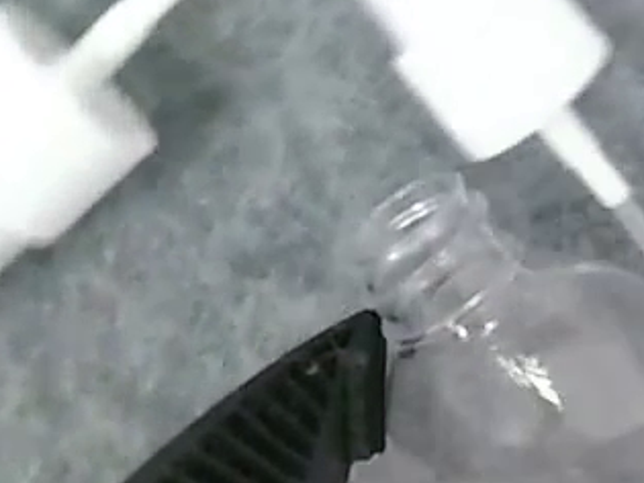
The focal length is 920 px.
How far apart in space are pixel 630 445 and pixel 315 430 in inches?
2.44

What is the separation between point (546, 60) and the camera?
11.2 centimetres

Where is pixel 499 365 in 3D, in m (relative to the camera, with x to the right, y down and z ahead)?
(0.027, 0.019, 0.140)

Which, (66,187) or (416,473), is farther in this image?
(416,473)

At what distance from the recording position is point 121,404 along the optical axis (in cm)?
14.2

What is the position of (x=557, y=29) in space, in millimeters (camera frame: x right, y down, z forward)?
(29, -27, 112)

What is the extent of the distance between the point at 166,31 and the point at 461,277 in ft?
0.176

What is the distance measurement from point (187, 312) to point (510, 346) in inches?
1.89

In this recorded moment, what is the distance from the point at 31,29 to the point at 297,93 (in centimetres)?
3.4

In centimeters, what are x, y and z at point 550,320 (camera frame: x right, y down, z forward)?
(3.5, 1.2, 13.9)

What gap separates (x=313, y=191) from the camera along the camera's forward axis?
13.4 centimetres

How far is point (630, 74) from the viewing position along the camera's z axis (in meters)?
0.130

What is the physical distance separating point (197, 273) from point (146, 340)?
12mm

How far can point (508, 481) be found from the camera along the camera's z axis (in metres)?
0.146

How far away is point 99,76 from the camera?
0.117m

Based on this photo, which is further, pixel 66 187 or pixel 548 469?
pixel 548 469

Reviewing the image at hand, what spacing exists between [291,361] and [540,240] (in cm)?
4.4

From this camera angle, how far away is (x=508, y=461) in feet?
0.475

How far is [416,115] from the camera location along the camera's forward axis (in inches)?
5.16

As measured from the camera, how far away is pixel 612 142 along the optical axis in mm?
133
